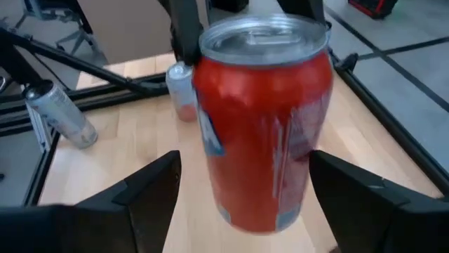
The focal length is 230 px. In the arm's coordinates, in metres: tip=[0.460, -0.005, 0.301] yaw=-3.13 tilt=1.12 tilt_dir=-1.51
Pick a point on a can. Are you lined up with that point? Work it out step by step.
Can: pixel (263, 119)
Where the gripper would land if it went straight down: (246, 165)
Offset right in the picture ≈ 0.008 m
Offset up in the picture ≈ -0.002 m
Picture right, in the arm's axes = (cos(yaw), sin(yaw)) = (cos(-3.13), sin(-3.13)) = (-1.000, -0.012)
Picture up, in the arm's axes = (-sin(yaw), cos(yaw)) = (0.012, -1.000)
Move = offset right × picture right + offset up × picture up = 0.008 × (-1.000, -0.012) + (-0.002) × (0.012, -1.000) = (-0.008, 0.002) m
Target = tip + move = (0.460, -0.005) + (-0.008, 0.002) = (0.452, -0.003) m
Length of the move = √((-0.008)² + 0.002²) = 0.008 m
Lined up (within 0.02 m)? 0.008 < 0.02, so yes
